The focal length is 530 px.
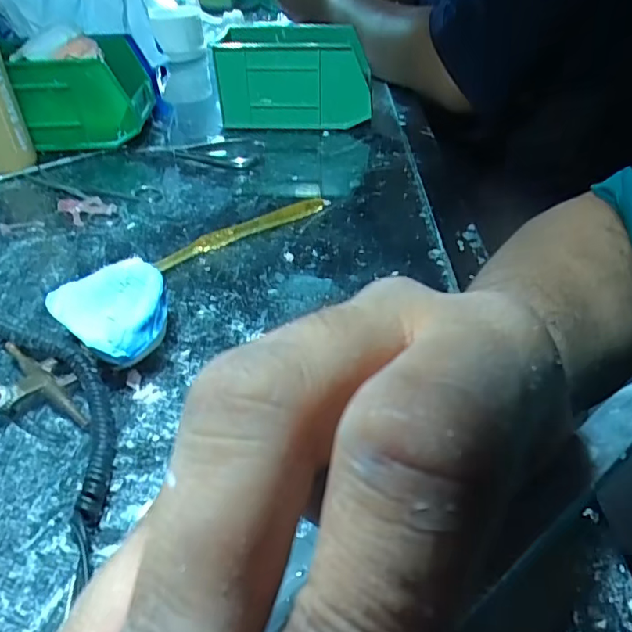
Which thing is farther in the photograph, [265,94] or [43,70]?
[265,94]

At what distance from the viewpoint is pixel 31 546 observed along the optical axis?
8.73 inches

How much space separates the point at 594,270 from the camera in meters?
0.257

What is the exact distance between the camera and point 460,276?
0.374m

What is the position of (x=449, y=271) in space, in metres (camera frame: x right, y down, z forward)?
(0.094, -0.031, 0.375)

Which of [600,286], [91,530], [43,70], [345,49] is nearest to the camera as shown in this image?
[91,530]

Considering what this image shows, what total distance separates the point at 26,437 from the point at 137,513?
78mm

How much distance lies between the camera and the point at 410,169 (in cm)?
51.0

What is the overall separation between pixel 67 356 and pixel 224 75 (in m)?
0.408

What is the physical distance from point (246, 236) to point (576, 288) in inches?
9.70

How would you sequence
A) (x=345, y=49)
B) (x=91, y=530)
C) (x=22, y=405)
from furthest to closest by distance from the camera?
1. (x=345, y=49)
2. (x=22, y=405)
3. (x=91, y=530)

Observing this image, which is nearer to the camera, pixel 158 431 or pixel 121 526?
pixel 121 526

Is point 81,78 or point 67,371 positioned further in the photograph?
point 81,78

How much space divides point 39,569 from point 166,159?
412 millimetres

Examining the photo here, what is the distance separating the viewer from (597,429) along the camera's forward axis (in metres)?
0.109

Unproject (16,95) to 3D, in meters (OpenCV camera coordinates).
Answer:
(-0.278, -0.204, 0.492)

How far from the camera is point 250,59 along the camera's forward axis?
55.8cm

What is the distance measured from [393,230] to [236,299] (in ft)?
0.480

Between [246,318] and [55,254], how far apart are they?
0.556 feet

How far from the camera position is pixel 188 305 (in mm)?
346

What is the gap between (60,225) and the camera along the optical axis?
425mm

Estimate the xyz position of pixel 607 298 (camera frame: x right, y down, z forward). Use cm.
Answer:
(13.7, -0.8, 25.0)

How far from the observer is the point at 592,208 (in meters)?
0.296
